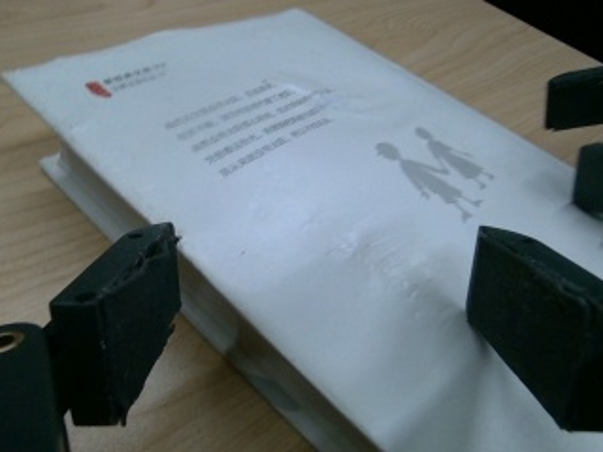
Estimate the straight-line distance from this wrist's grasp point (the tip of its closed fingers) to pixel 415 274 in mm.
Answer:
26

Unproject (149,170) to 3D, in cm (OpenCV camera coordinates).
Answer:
(-4.0, -1.5, 10.5)

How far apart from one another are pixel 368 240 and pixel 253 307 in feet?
0.12

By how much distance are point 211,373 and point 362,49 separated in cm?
16.0

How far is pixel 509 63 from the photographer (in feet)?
1.10

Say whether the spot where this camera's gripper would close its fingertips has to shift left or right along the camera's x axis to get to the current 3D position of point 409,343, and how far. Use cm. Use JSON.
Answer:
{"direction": "right", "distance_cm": 1.8}

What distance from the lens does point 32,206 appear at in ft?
0.46

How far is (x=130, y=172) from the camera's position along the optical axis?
0.10 metres

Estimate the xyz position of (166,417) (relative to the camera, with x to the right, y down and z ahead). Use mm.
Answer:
(-36, 52, 108)

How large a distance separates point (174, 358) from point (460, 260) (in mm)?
85

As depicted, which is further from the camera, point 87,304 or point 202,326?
point 202,326

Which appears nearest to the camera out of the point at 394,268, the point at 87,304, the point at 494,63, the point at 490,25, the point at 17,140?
the point at 87,304

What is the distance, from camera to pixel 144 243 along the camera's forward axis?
0.263 feet

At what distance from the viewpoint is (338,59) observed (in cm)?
18.2

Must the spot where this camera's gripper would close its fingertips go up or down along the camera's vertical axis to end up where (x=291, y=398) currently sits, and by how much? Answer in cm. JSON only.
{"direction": "down", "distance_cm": 3.5}

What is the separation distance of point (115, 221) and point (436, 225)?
9.5 centimetres

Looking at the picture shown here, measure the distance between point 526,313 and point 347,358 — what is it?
0.03m

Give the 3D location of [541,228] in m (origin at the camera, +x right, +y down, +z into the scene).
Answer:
(0.074, 0.001, 0.129)

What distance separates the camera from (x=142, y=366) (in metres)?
0.07

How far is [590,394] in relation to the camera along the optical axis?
63 millimetres

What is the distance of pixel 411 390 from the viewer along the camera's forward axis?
0.08m

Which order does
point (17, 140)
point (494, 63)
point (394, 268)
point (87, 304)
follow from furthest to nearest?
point (494, 63), point (17, 140), point (394, 268), point (87, 304)

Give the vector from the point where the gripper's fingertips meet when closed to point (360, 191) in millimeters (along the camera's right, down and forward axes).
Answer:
(12, -18, 5)

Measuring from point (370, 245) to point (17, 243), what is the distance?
4.48 inches

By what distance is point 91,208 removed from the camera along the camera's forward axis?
136 mm

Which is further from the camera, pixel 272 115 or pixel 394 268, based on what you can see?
pixel 272 115

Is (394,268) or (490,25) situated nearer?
(394,268)
